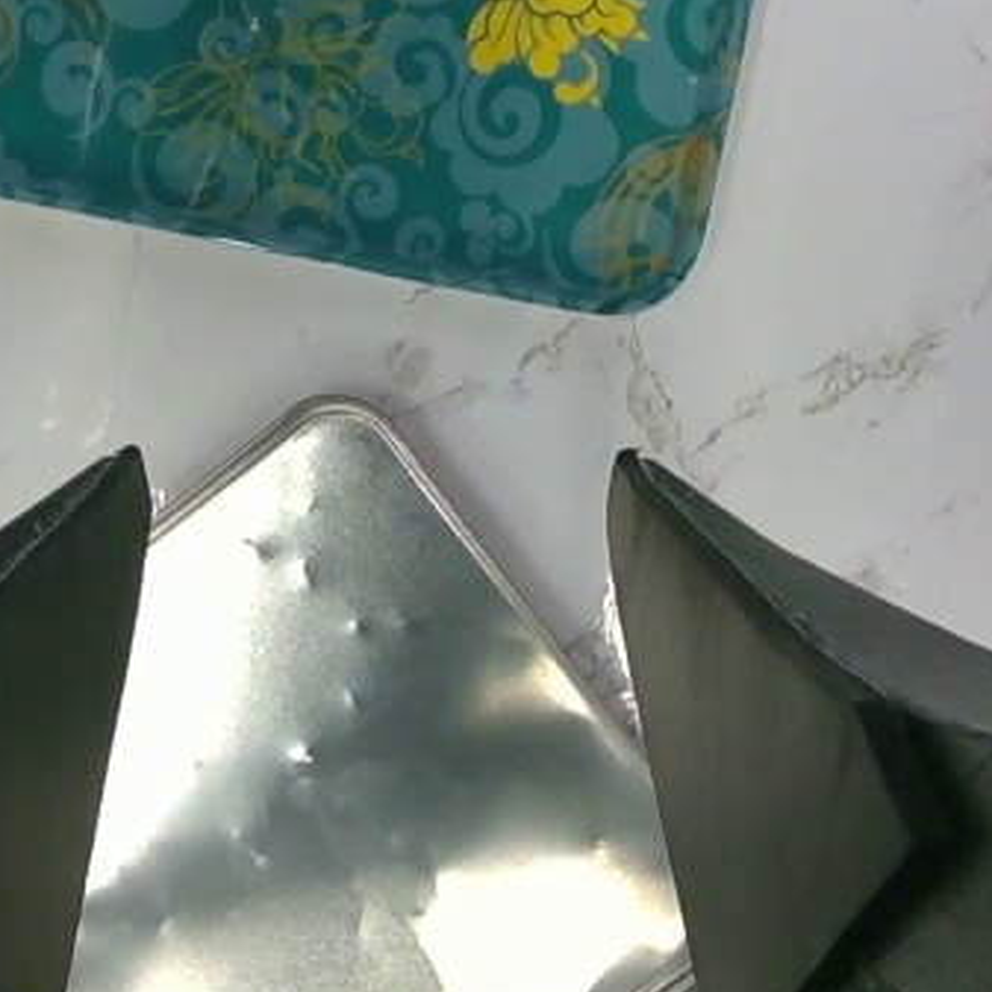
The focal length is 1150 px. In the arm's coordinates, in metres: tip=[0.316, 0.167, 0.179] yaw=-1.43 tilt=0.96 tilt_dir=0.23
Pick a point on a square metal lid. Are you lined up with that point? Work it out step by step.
Square metal lid: pixel (360, 769)
Where the gripper would land, going straight down: (452, 454)
Error right in the picture ≈ -0.026 m
Error up in the picture ≈ -0.085 m
Picture right, in the arm's axes = (cos(yaw), sin(yaw)) = (cos(-1.43), sin(-1.43)) = (0.140, -0.990)
Picture up, in the arm's axes = (-sin(yaw), cos(yaw)) = (0.990, 0.140)
Move = error right × picture right + error up × picture up = -0.026 × (0.140, -0.990) + (-0.085) × (0.990, 0.140) = (-0.088, 0.014) m
Target = tip + move = (0.316, 0.167) + (-0.088, 0.014) = (0.228, 0.181) m
Distance to move = √((-0.088)² + 0.014²) = 0.089 m
Lined up (within 0.02 m)? 0.089 ≥ 0.02, so no
